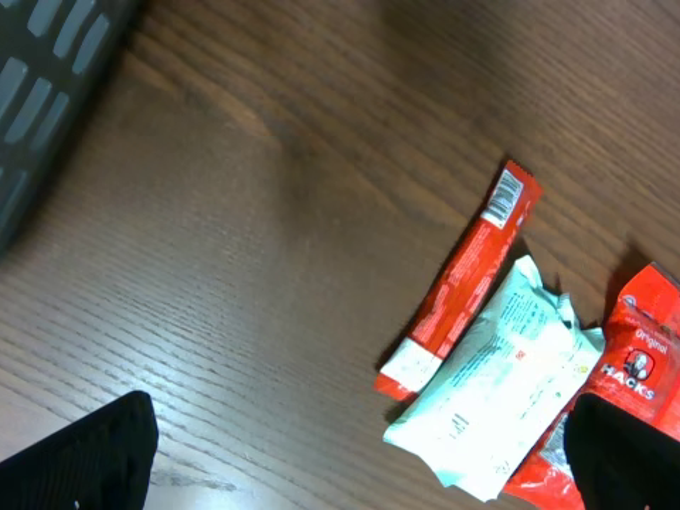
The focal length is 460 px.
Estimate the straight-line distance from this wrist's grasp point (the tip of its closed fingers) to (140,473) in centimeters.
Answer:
4.3

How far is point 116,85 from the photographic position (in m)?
0.243

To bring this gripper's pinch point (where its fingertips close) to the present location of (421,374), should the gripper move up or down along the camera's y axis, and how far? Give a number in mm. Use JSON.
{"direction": "down", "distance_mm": 35}

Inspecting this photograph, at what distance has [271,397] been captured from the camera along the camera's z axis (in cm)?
26.2

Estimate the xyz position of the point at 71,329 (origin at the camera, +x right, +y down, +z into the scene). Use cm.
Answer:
(-14.1, 3.9, 24.5)

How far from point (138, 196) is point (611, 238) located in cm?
28.6

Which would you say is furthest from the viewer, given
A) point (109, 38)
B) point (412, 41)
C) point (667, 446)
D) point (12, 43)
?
point (412, 41)

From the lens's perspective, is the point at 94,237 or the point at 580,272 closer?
the point at 94,237

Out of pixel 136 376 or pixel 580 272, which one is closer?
pixel 136 376

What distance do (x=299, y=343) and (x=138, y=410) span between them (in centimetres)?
17.4

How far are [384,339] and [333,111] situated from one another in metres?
0.134

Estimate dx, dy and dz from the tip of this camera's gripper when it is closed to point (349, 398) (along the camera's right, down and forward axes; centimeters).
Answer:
(0.3, 5.0, 17.4)

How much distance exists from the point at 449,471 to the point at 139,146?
252 millimetres

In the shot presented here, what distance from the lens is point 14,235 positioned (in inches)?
9.41

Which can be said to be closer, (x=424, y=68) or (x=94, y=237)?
(x=94, y=237)

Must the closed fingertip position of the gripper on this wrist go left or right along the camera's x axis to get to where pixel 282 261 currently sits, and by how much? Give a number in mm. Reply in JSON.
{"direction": "left", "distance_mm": 35}

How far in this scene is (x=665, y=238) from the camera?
0.296 meters

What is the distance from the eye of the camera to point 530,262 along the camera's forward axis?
0.267 meters

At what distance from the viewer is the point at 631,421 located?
74mm

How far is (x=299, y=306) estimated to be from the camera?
0.860ft

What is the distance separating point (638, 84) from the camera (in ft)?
0.945

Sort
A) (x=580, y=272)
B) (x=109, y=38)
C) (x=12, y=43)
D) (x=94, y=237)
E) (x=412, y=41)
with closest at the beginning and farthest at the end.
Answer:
(x=12, y=43)
(x=109, y=38)
(x=94, y=237)
(x=412, y=41)
(x=580, y=272)

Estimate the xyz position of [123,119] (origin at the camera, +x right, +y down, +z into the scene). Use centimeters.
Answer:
(-11.3, -7.1, 24.4)

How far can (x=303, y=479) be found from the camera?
0.876ft

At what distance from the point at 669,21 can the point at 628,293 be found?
18.1cm

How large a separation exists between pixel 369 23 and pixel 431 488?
279mm

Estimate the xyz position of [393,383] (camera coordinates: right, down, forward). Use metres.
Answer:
(0.031, 0.075, 0.267)
